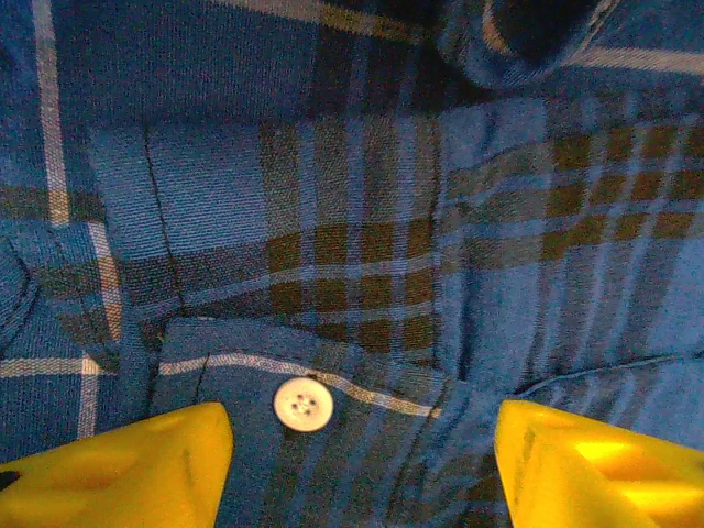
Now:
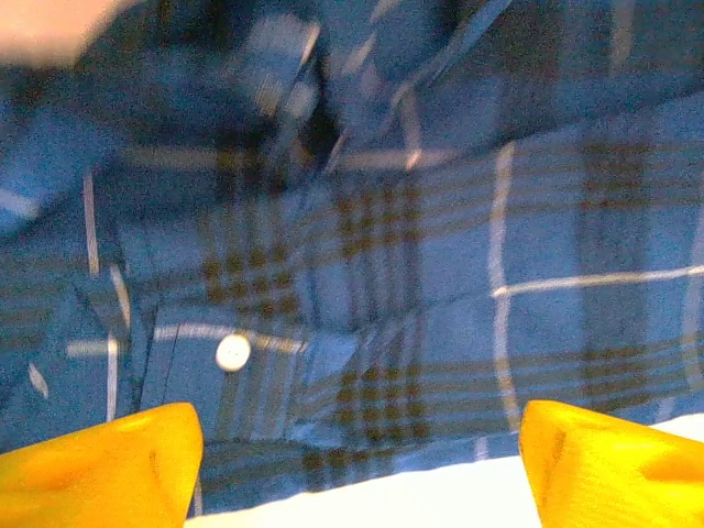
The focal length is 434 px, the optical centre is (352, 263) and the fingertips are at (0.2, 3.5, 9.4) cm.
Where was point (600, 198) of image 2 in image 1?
out of view
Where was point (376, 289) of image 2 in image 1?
[579, 319]
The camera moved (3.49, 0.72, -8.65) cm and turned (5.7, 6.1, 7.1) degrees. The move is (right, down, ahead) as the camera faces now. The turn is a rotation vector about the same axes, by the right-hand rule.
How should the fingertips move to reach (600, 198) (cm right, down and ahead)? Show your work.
In image 1: out of view, so can't triangulate
Depth by eye ≈ 21.4 cm
Right of the camera = (x − centre x) × depth ÷ focal length = (600 − 352) × 21.4 ÷ 434 = 12.2 cm
Down from the camera = (y − centre y) × depth ÷ focal length = (198 − 263) × 21.4 ÷ 434 = -3.2 cm
From the fingertips = (right, down, depth) − fingertips = (12.2, -3.2, 21.4) − (0.2, 3.5, 9.4) = (12.0, -6.7, 12.0) cm
Between the fingers? no
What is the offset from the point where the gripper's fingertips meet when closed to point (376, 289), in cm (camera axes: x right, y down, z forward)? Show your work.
In image 1: (579, 319)
Lens distortion: small
With the camera's turn undone = (579, 319) rotated by (-5.7, -6.1, -7.1) degrees = (533, 335)
Shift in x = 533 − 376 = 157 px
Pixels from centre = 533 − 352 = 181 px
Depth = (focal length × move right − pixels from centre × move ahead) ÷ shift = (434 × 3.49 − 181 × (-8.65)) ÷ 157 = (1514.66 − (-1565.65)) ÷ 157 = 3080.31 ÷ 157 = 19.6 cm
Right of the camera = (x − centre x) × depth ÷ focal length = (376 − 352) × 19.6 ÷ 434 = 1.1 cm
Down from the camera = (y − centre y) × depth ÷ focal length = (289 − 263) × 19.6 ÷ 434 = 1.2 cm
From the fingertips = (right, down, depth) − fingertips = (1.1, 1.2, 19.6) − (0.2, 3.5, 9.4) = (0.9, -2.3, 10.2) cm
Between the fingers? no
